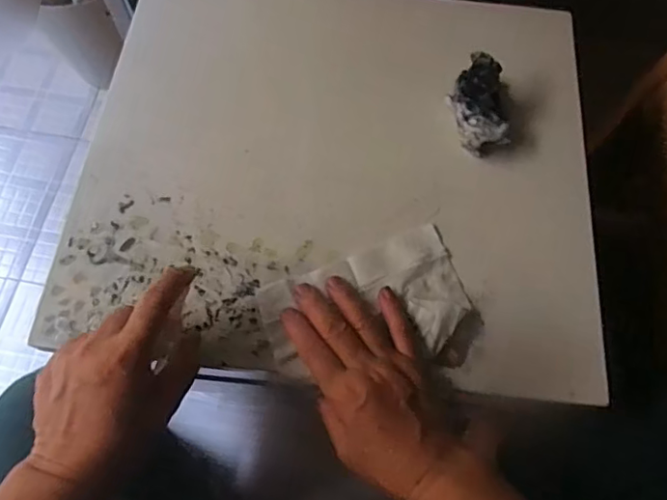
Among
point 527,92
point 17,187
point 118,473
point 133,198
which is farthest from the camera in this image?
point 17,187

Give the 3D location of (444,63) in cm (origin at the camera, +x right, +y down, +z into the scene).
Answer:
(11.2, -18.9, 54.8)

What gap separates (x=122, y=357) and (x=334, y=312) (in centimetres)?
15.2

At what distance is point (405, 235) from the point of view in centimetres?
46.6

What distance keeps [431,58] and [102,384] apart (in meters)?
0.42

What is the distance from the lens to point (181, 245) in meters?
0.46

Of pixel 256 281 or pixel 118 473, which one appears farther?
pixel 256 281

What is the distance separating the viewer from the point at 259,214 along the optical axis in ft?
1.55

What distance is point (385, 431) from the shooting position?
0.38 metres

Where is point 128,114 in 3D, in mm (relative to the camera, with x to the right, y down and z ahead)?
(-181, -120, 486)

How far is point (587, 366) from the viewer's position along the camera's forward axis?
43.3 cm

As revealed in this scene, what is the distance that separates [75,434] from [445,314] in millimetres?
264

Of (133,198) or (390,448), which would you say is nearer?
(390,448)

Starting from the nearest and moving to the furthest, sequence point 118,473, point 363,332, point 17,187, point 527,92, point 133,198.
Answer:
point 118,473 → point 363,332 → point 133,198 → point 527,92 → point 17,187

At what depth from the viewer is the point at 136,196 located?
473 millimetres

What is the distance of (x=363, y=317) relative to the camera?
426 mm

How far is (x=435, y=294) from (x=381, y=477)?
143 millimetres

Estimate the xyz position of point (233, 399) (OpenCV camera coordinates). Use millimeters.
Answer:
(-155, 228, 879)

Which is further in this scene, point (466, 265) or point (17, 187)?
point (17, 187)

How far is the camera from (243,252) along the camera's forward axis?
0.46m

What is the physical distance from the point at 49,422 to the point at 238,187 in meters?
0.22

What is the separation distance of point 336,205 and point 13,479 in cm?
29.3

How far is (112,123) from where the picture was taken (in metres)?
0.48
